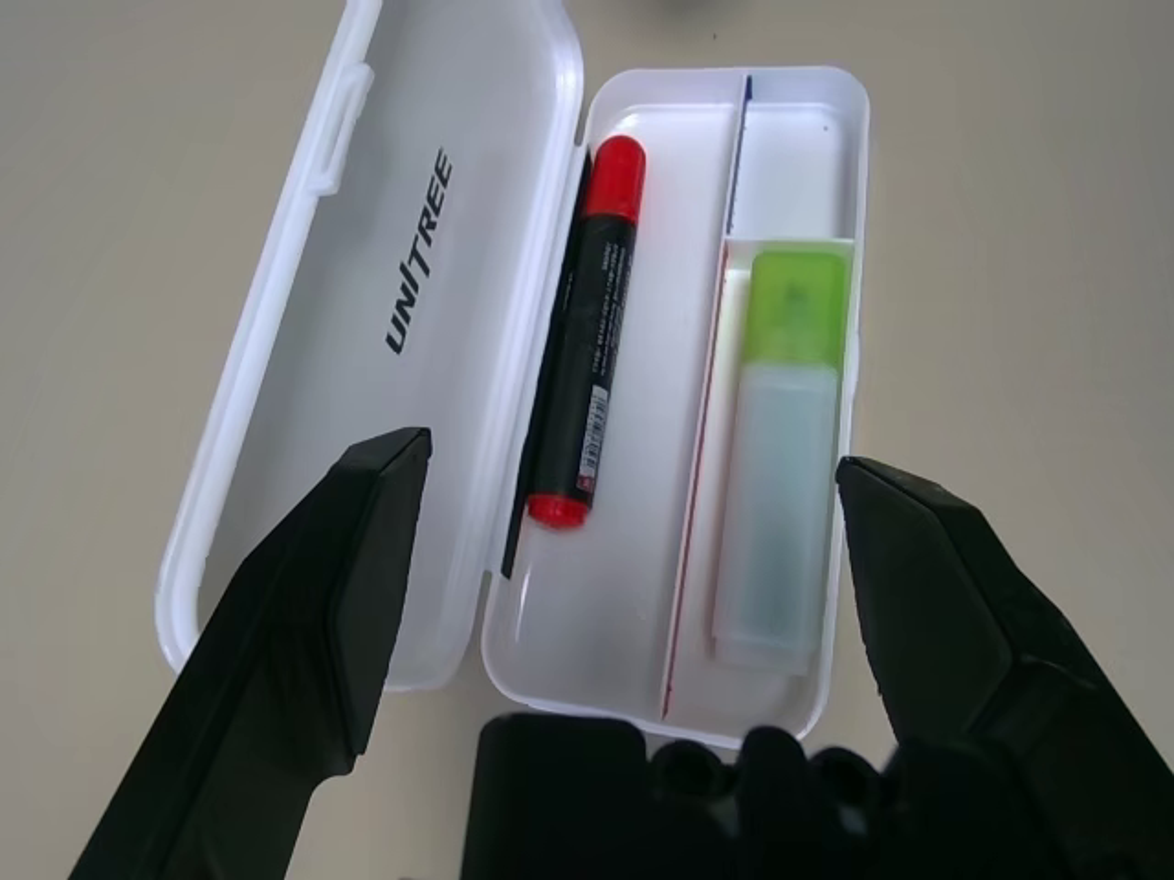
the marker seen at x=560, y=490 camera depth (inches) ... 7.6
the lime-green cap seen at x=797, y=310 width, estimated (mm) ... 25
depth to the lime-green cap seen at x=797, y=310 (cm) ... 19.7
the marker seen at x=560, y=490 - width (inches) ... 0.7
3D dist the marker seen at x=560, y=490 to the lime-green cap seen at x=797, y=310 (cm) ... 8.1
